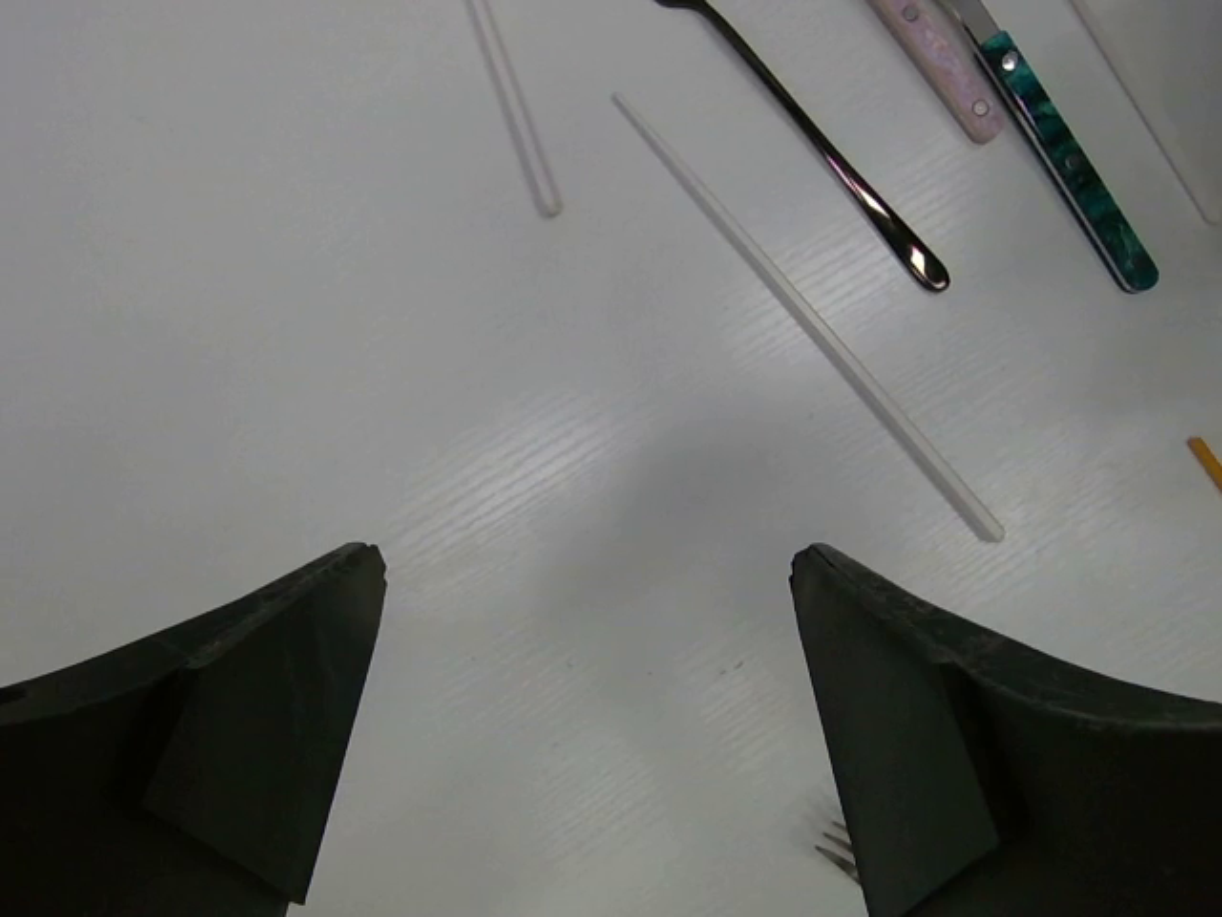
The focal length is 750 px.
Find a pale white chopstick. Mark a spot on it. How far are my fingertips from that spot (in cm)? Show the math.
Where the fingertips would meet: pixel (587, 550), depth ≈ 14.9 cm
Pale white chopstick: pixel (871, 392), depth ≈ 29.3 cm
Forward = object depth − fingertip depth = 29.3 − 14.9 = 14.4 cm
Right of the fingertips ≈ 10.6 cm
Down from the fingertips ≈ -4.6 cm
Straight-line distance = √(forward² + right² + down²) = √(14.4² + 10.6² + (-4.6)²) = 18.5 cm
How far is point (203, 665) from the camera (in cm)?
8.6
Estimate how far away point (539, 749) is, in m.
0.30
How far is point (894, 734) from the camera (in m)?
0.10
